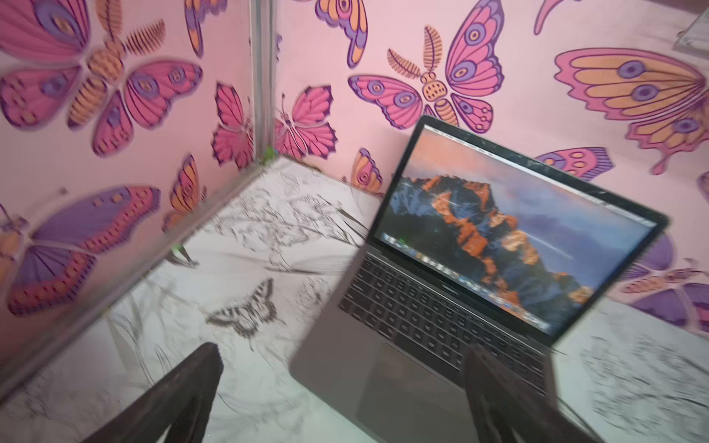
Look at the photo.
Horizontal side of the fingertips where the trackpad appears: right
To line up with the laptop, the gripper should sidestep right.
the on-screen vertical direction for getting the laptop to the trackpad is down
